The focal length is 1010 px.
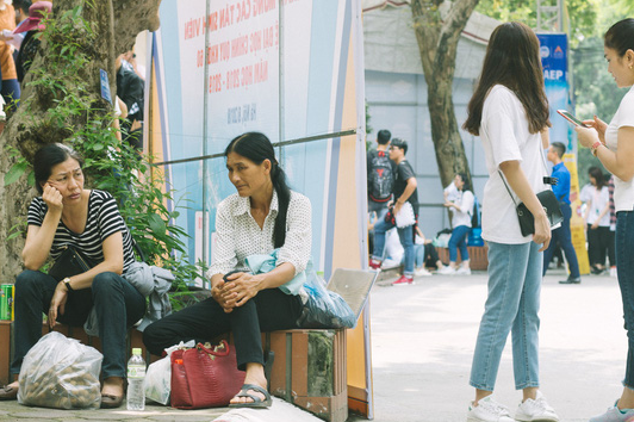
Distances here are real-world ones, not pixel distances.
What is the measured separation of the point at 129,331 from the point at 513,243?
6.70 ft

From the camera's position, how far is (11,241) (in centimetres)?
617

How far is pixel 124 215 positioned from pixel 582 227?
1291 cm

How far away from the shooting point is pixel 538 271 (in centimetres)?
515

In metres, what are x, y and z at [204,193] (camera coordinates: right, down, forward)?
(-0.84, -0.13, 7.52)

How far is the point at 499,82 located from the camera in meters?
5.11

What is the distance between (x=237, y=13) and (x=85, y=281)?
2750mm

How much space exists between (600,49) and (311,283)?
5666cm

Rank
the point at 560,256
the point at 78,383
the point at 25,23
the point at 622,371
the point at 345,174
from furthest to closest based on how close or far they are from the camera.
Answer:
the point at 560,256, the point at 25,23, the point at 622,371, the point at 345,174, the point at 78,383

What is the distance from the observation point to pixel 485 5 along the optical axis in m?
32.4

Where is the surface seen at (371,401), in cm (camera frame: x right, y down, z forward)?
(29, 101, 537)

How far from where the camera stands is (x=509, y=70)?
16.8 feet

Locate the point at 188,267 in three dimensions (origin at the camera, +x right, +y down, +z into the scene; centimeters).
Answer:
(-81, 36, 640)

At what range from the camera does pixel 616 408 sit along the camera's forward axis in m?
5.00

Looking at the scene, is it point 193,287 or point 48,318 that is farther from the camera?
point 193,287

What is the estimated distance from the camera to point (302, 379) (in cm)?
494

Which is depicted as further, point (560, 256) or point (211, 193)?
point (560, 256)

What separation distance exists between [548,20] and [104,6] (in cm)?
1544

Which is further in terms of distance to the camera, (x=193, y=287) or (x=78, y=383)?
(x=193, y=287)

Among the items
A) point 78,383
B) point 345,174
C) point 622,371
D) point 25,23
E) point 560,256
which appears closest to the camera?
point 78,383

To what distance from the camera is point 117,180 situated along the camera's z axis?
6.14 m

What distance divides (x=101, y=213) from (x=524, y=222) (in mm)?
2152

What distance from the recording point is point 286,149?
6.36 meters
